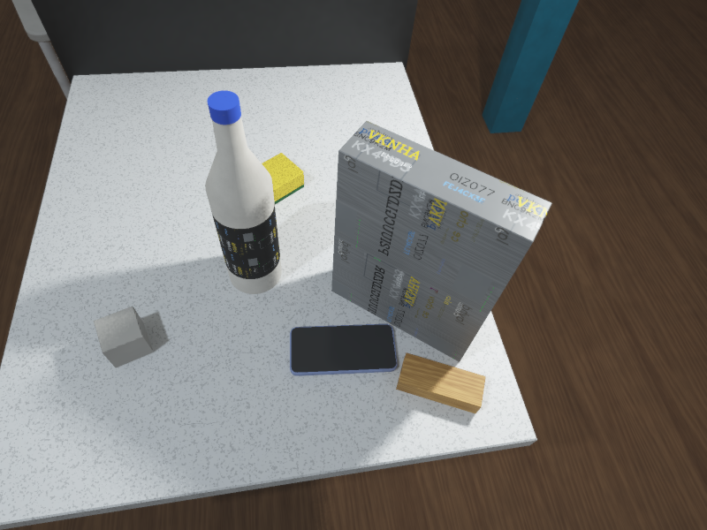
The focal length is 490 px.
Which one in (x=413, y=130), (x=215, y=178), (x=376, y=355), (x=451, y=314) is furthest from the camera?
(x=413, y=130)

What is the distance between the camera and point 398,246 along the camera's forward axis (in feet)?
1.790

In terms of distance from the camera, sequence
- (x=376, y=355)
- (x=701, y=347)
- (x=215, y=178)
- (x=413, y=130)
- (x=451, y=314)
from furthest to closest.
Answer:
(x=701, y=347)
(x=413, y=130)
(x=376, y=355)
(x=451, y=314)
(x=215, y=178)

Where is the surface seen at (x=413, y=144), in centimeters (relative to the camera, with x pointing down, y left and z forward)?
(-12.2, -6.0, 49.5)

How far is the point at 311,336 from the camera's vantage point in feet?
2.154

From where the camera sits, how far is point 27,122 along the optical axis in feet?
5.788

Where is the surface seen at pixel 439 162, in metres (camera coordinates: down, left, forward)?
(-0.102, -0.085, 0.483)

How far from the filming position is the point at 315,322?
67.8cm

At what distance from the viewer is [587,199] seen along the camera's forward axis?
1.724 meters

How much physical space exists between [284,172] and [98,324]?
0.351 meters

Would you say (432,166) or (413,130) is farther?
(413,130)

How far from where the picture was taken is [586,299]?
4.876 feet

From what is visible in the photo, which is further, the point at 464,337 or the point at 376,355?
the point at 376,355

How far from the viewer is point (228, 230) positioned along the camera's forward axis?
1.898 ft

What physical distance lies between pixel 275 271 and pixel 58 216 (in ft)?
1.183

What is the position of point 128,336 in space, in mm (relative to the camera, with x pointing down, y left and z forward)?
(87, 275, 598)

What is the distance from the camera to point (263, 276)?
66.8cm

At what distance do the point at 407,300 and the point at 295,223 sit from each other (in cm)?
25.1

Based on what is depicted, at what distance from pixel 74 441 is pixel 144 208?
357 millimetres

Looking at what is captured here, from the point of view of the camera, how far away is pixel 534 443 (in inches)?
48.57

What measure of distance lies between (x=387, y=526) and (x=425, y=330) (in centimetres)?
68.6

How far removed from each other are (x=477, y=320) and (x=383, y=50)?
0.674 meters

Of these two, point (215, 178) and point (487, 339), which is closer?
point (215, 178)
